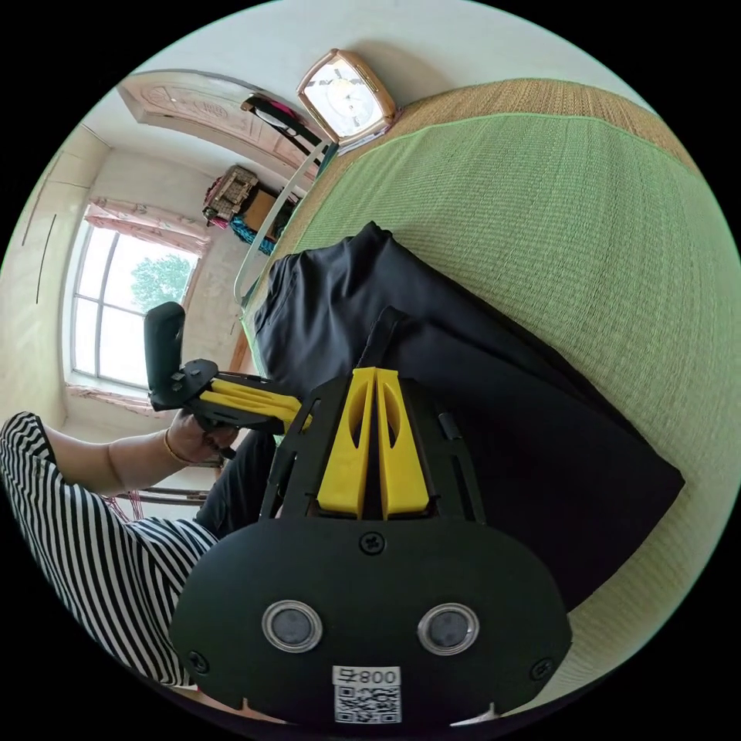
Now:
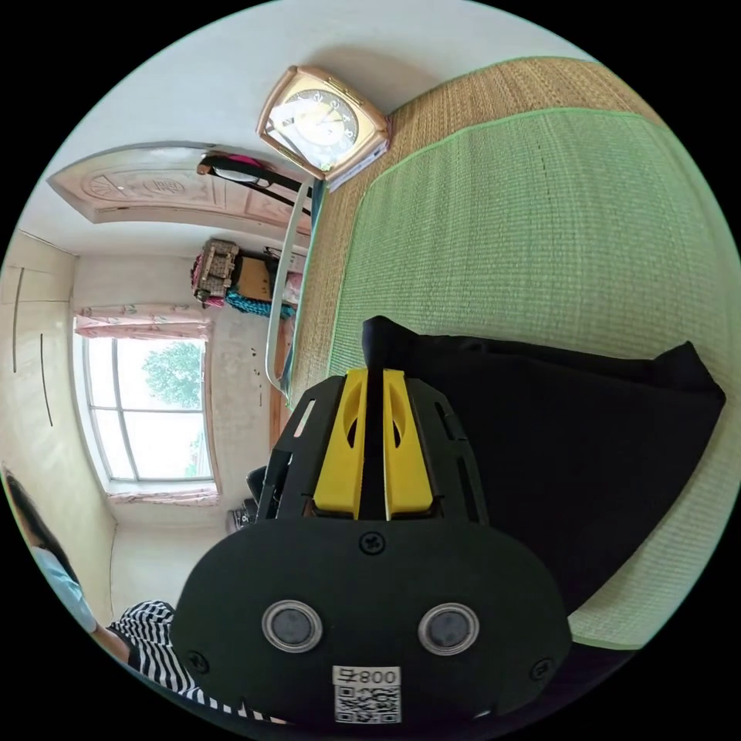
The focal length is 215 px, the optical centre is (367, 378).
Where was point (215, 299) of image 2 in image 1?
[221, 220]
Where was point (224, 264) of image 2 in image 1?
[239, 191]
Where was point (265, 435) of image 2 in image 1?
[226, 363]
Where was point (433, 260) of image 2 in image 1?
[355, 217]
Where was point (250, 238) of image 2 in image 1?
[270, 175]
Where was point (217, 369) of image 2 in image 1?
[201, 287]
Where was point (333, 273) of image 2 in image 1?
[307, 219]
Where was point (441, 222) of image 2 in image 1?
[373, 192]
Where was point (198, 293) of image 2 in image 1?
[207, 211]
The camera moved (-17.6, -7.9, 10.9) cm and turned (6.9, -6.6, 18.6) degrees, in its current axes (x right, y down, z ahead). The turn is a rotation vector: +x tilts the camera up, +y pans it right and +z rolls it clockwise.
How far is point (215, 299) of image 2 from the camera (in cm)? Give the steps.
Match in image 1: (221, 220)
Lens distortion: too large to triangulate
Depth ≈ 158.3 cm
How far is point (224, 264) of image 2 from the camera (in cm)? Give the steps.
Match in image 1: (239, 191)
Lens distortion: too large to triangulate
Depth ≈ 146.3 cm
